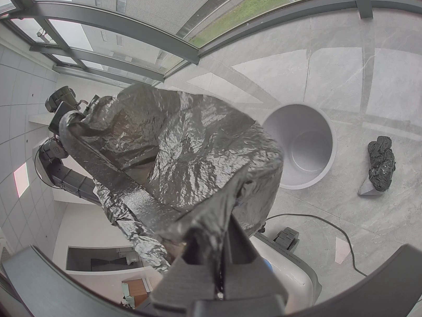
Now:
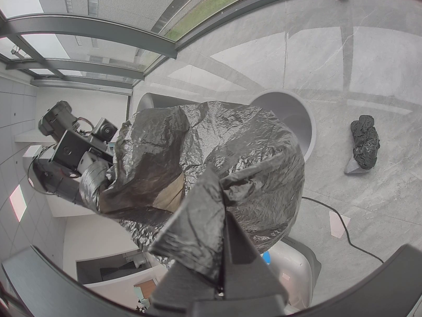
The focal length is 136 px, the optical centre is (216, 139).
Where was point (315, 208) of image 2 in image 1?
[324, 228]
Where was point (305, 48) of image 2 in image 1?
[327, 65]
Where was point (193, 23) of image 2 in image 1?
[218, 32]
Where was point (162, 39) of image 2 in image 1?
[185, 44]
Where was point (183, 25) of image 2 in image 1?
[208, 33]
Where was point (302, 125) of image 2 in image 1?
[320, 141]
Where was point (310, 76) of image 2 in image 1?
[330, 93]
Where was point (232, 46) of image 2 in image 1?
[255, 57]
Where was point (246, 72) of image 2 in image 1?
[267, 84]
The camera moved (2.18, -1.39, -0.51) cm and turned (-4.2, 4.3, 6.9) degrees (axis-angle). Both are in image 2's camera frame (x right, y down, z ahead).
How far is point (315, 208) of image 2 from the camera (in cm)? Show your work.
In image 1: (324, 228)
Lens distortion: too large to triangulate
Depth ≈ 42.2 cm
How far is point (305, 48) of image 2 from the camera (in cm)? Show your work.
In image 1: (327, 65)
Lens distortion: too large to triangulate
Depth ≈ 44.4 cm
